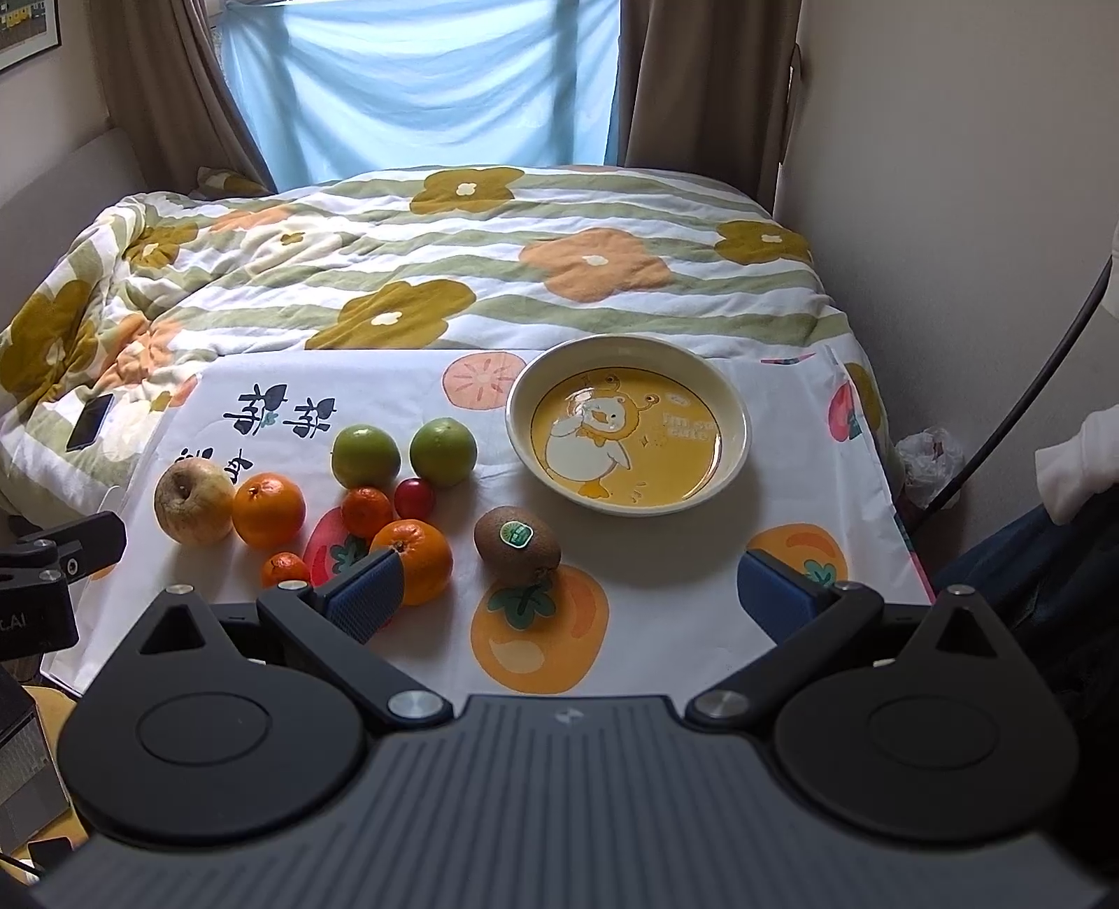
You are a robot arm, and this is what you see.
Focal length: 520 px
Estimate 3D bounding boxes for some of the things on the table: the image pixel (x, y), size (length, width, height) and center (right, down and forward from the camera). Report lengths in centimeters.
- pale yellow apple: [194, 498]; [6.4, 6.3, 6.2]; [-28.3, 5.1, 34.4] cm
- brown kiwi: [517, 545]; [5.5, 4.8, 3.7]; [-2.9, 6.6, 35.4] cm
- orange fruit: [268, 509]; [5.6, 4.5, 4.8]; [-21.9, 5.1, 35.5] cm
- green fruit: [362, 455]; [5.3, 3.5, 4.9]; [-14.9, 0.9, 39.0] cm
- green fruit: [443, 451]; [4.7, 3.7, 4.4]; [-8.8, 0.4, 39.8] cm
- yellow bowl: [625, 425]; [19.5, 17.4, 2.7]; [6.2, -2.9, 44.0] cm

